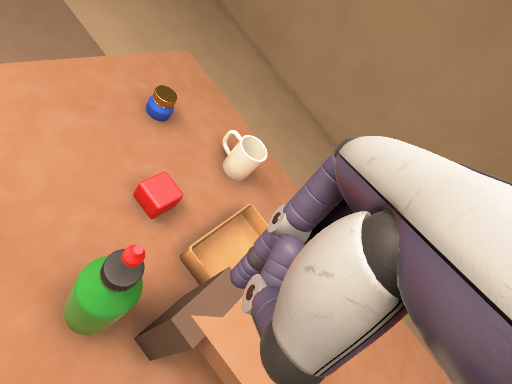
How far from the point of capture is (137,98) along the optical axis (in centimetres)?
66.0

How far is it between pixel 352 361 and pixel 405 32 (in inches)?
82.91

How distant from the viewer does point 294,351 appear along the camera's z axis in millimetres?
91

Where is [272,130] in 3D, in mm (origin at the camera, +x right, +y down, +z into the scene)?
(122, -454, 2204)

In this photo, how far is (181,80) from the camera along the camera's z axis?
0.770m

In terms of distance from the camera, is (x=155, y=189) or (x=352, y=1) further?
(x=352, y=1)

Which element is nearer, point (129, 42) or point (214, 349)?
point (214, 349)

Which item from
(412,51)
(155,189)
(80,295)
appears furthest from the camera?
(412,51)

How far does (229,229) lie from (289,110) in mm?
2032

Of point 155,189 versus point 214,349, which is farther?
point 155,189

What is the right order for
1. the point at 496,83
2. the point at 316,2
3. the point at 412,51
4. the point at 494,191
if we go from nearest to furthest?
the point at 494,191 < the point at 496,83 < the point at 412,51 < the point at 316,2

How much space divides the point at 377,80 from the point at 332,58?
38.8cm

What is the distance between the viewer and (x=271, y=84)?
2.520 m

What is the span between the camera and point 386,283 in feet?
0.248

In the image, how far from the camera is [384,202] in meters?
0.084

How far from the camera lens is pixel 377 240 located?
77mm

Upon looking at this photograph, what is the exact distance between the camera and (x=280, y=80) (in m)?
2.640

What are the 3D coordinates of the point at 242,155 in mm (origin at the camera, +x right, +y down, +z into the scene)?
(-29, -78, 637)

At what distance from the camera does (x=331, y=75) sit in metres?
2.369

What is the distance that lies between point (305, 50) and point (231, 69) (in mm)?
631

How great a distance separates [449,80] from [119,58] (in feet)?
6.751

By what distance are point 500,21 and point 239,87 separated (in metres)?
1.620

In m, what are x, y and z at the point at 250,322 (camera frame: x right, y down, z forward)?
(-0.007, 0.164, 0.375)
